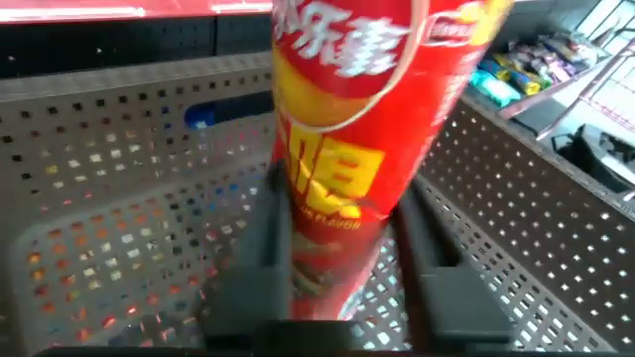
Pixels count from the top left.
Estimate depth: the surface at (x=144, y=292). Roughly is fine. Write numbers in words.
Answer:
Seven inches.
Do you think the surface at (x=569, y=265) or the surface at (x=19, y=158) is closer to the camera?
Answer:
The surface at (x=19, y=158).
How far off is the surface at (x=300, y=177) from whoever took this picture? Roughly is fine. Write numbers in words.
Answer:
Four inches.
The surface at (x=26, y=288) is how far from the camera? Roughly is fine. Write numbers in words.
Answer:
Six inches.
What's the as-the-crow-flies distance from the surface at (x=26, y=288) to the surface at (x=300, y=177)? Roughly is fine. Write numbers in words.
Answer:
Seven inches.
